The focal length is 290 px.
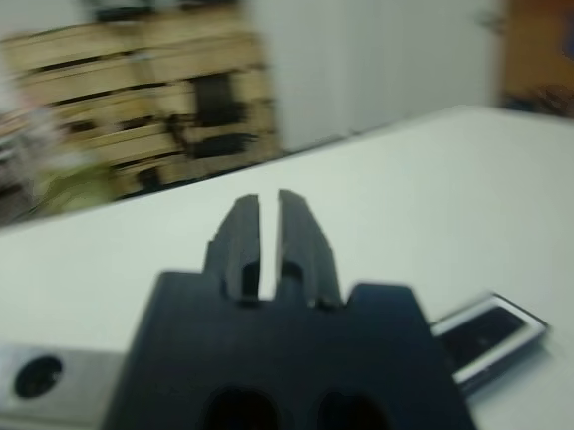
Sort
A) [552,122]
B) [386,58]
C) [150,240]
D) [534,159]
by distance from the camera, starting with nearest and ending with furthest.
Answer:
[150,240] < [534,159] < [552,122] < [386,58]

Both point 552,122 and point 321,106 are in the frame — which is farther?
point 321,106

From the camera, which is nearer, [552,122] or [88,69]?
[552,122]

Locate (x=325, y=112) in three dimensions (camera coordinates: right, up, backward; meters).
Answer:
(0.353, 0.950, -2.798)

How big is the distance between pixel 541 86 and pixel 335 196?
1.929m

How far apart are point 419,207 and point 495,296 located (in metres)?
0.204

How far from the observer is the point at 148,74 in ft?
7.831

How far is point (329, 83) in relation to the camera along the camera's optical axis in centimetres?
268.5

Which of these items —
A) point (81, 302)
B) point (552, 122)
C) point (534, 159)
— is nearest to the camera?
point (81, 302)

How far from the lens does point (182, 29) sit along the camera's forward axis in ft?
7.697

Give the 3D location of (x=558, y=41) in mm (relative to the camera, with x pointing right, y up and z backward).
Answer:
(1400, 897, -1574)

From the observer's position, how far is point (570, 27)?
59.05 inches

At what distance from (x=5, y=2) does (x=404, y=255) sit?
314.0 centimetres

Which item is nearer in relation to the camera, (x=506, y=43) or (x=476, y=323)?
(x=476, y=323)

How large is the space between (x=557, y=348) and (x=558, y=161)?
441 millimetres

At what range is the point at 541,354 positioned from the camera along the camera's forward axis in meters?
0.231

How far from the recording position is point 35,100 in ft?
7.221

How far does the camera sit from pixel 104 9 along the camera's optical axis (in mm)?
2126

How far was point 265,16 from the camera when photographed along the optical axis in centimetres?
242.7

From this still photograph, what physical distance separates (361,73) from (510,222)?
2.643 metres

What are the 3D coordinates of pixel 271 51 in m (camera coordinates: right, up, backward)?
(-0.135, 1.401, -2.551)

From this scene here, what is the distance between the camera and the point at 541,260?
32.3cm

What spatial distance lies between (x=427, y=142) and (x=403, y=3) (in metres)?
2.362
